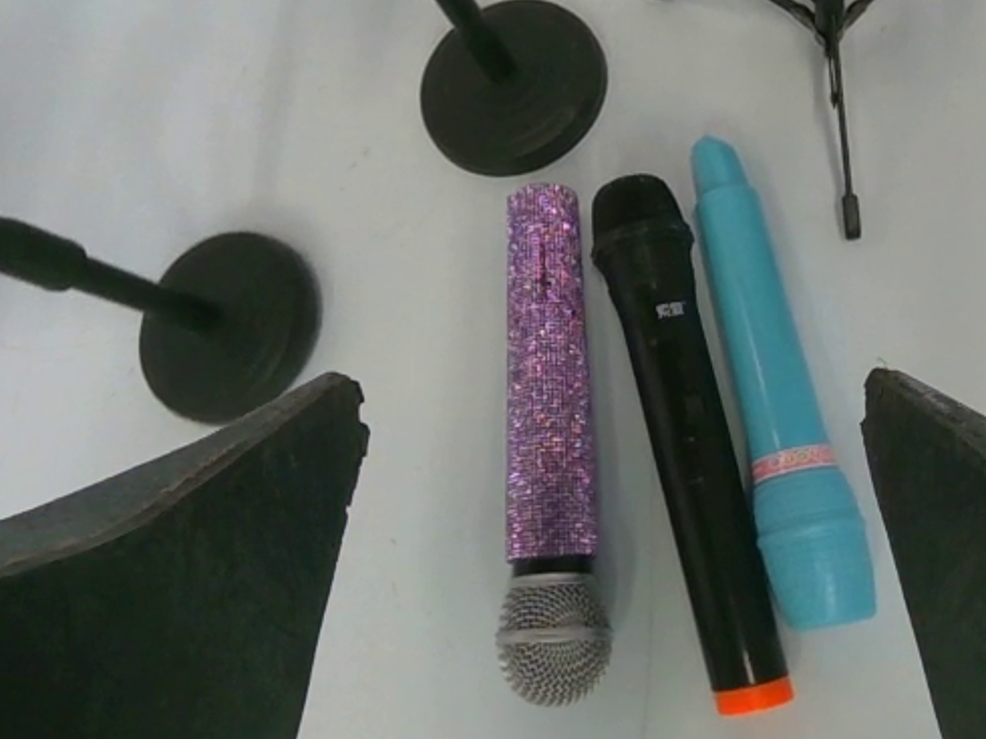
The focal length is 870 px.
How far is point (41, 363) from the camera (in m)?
0.521
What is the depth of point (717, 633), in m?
0.356
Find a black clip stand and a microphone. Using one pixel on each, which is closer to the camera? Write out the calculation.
Black clip stand: at (514, 83), depth ≈ 48.1 cm
Microphone: at (554, 631), depth ≈ 35.3 cm
Compare the depths: 35.3 < 48.1
Answer: microphone
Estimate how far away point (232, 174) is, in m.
0.532
